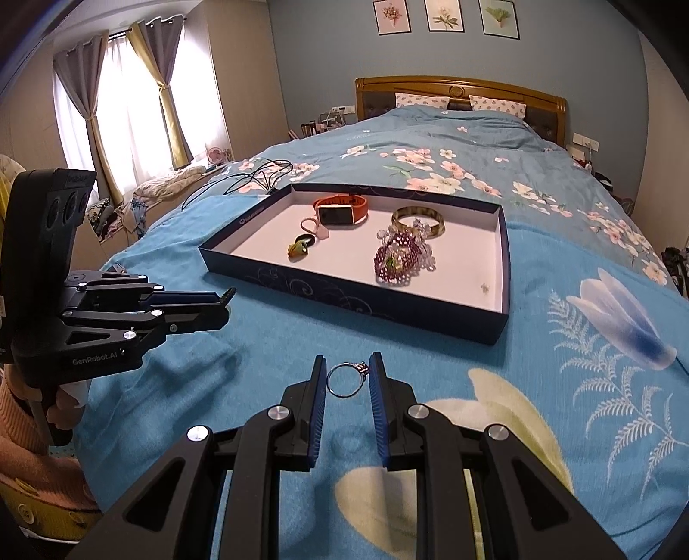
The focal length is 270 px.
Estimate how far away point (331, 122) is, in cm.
217.3
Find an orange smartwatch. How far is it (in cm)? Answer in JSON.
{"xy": [340, 209], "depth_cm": 29.3}
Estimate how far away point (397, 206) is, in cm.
31.8
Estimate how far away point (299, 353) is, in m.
0.18
